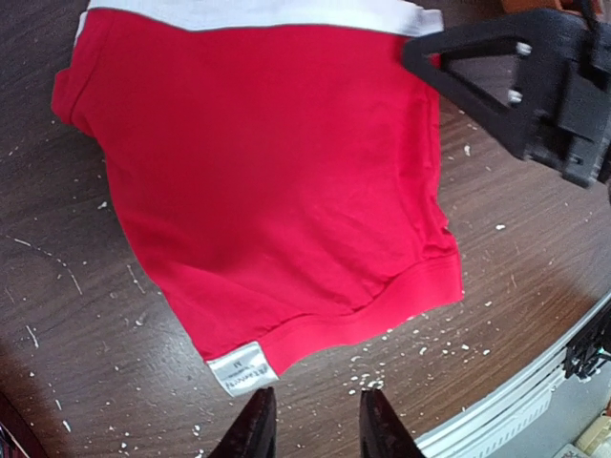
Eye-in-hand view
| the white label from gripper fingertips | 9.7 cm |
| fingertip aim correction toward the white waistband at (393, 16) | right 4.1 cm, up 13.7 cm |
| forward reach from the jaw tips to the white waistband | 12.1 cm |
